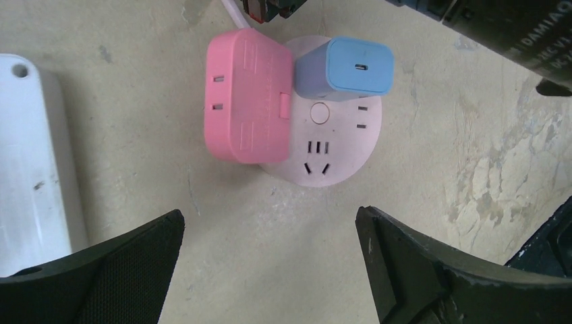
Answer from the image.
How far does the white power strip at (42,227) sit from the gripper fingertips? Answer in inches. Reply in plain English.
Straight-line range from the fingertips to the white power strip at (42,227): 4.5 in.
my fingertips and the pink block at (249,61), less than 6 in apart? (yes/no)
Yes.
